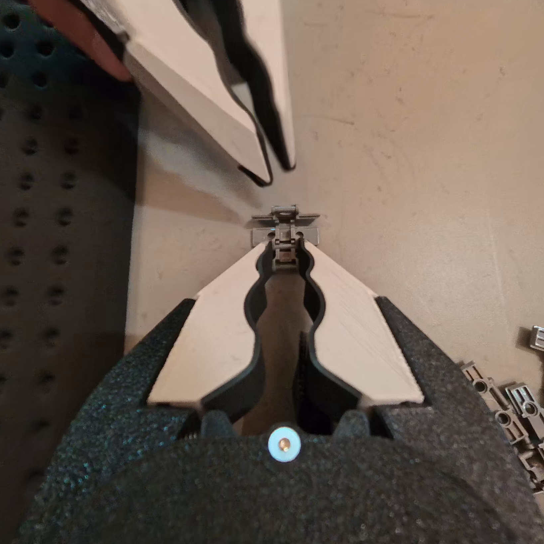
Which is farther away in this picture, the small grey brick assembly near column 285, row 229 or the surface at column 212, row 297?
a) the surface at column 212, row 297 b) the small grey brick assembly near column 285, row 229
b
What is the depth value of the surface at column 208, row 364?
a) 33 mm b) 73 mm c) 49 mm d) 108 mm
b
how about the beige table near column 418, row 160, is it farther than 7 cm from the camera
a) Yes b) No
a
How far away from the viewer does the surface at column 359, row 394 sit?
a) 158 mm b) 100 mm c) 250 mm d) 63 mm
d
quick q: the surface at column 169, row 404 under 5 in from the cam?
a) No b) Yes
b
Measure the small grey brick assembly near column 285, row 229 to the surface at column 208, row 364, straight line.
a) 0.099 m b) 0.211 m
a
